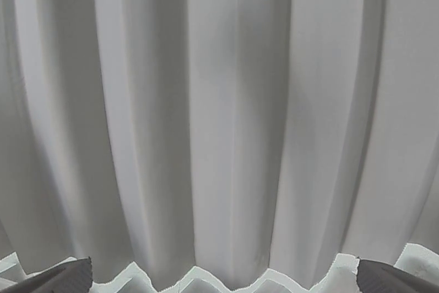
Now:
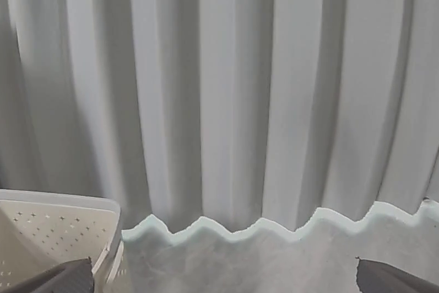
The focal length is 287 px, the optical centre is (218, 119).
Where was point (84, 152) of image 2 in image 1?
[46, 189]
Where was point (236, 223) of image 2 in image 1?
[237, 281]
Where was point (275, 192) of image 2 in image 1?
[288, 242]
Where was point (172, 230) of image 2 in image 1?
[157, 287]
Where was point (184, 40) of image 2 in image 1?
[164, 47]
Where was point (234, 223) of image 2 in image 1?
[235, 280]
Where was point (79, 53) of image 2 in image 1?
[29, 66]
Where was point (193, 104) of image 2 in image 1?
[179, 134]
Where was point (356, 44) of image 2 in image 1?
[400, 54]
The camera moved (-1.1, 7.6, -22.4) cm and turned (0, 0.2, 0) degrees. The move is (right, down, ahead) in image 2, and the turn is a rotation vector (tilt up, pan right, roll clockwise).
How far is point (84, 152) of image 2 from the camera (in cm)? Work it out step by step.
In image 1: (46, 189)
Lens distortion: too large to triangulate
Depth by eye ≈ 89.7 cm
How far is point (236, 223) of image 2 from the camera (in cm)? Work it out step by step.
In image 1: (237, 281)
Lens distortion: too large to triangulate
Depth by eye ≈ 90.7 cm
